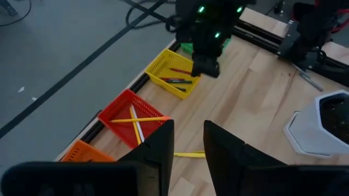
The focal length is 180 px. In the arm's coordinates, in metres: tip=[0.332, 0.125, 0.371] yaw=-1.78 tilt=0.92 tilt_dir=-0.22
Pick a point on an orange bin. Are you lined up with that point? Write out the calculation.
Orange bin: pixel (82, 152)
Where the gripper would land, going straight down: (178, 191)
Gap right in the image ≈ -0.245 m
Gap up in the image ≈ 0.083 m
Image right, in the arm's axes = (cos(yaw), sin(yaw)) = (cos(-1.78), sin(-1.78)) = (-0.208, -0.978)
Image up, in the arm's axes = (-sin(yaw), cos(yaw)) = (0.978, -0.208)
Move = gap right × image right + gap up × image up = -0.245 × (-0.208, -0.978) + 0.083 × (0.978, -0.208) = (0.132, 0.222) m
New position = tip + move = (0.332, 0.125) + (0.132, 0.222) = (0.464, 0.347) m
Distance to move = √(0.132² + 0.222²) = 0.258 m
Lined up (within 0.02 m)? 0.258 ≥ 0.02, so no
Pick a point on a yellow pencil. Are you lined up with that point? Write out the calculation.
Yellow pencil: pixel (190, 155)
Where the gripper would land, going straight down: (178, 191)
Gap right in the image ≈ 0.033 m
Gap up in the image ≈ 0.083 m
Image right, in the arm's axes = (cos(yaw), sin(yaw)) = (cos(-1.78), sin(-1.78)) = (-0.208, -0.978)
Image up, in the arm's axes = (-sin(yaw), cos(yaw)) = (0.978, -0.208)
Move = gap right × image right + gap up × image up = 0.033 × (-0.208, -0.978) + 0.083 × (0.978, -0.208) = (0.074, -0.050) m
New position = tip + move = (0.332, 0.125) + (0.074, -0.050) = (0.406, 0.075) m
Distance to move = √(0.074² + (-0.050)²) = 0.089 m
Lined up (within 0.02 m)? 0.089 ≥ 0.02, so no
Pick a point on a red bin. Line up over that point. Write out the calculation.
Red bin: pixel (122, 109)
Where the gripper would land, going straight down: (178, 191)
Gap right in the image ≈ -0.160 m
Gap up in the image ≈ 0.211 m
Image right, in the arm's axes = (cos(yaw), sin(yaw)) = (cos(-1.78), sin(-1.78)) = (-0.208, -0.978)
Image up, in the arm's axes = (-sin(yaw), cos(yaw)) = (0.978, -0.208)
Move = gap right × image right + gap up × image up = -0.160 × (-0.208, -0.978) + 0.211 × (0.978, -0.208) = (0.240, 0.113) m
New position = tip + move = (0.332, 0.125) + (0.240, 0.113) = (0.572, 0.238) m
Distance to move = √(0.240² + 0.113²) = 0.265 m
Lined up to begin with (within 0.02 m)? 0.265 ≥ 0.02, so no
